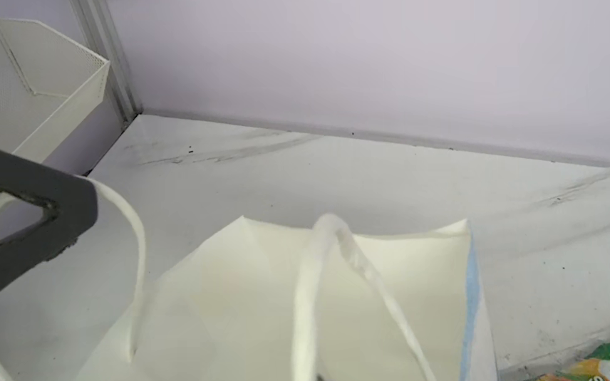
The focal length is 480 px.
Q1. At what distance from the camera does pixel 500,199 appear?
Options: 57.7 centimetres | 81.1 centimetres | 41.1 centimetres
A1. 57.7 centimetres

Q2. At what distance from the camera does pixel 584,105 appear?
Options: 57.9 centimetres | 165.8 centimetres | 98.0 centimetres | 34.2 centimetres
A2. 57.9 centimetres

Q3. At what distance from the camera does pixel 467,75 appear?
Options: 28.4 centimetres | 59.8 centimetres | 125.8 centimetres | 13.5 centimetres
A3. 59.8 centimetres

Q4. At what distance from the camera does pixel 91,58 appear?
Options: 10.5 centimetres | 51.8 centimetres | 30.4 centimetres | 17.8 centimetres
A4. 51.8 centimetres

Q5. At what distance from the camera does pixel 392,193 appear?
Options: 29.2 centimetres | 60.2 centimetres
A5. 60.2 centimetres

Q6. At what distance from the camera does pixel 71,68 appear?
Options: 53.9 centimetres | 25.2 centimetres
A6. 53.9 centimetres

